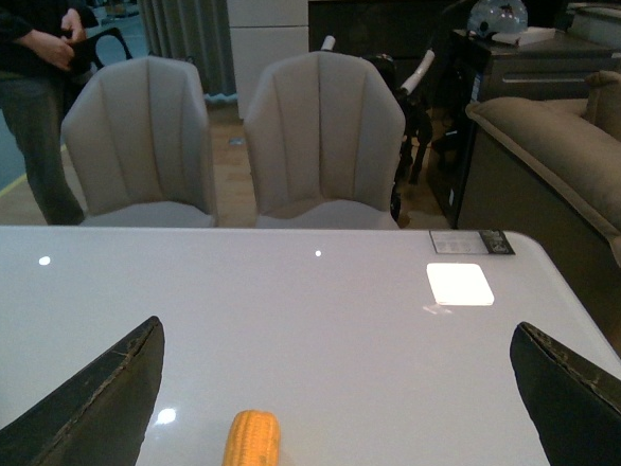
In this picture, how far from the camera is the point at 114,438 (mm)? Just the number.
77

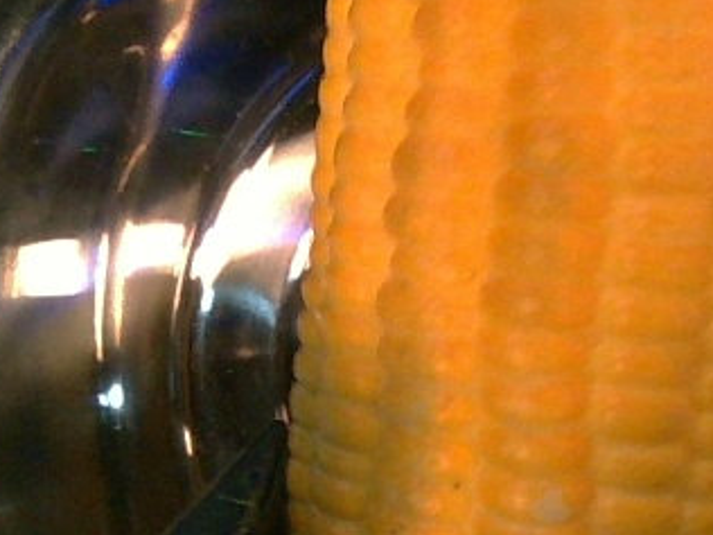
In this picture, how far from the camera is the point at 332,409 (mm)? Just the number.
79

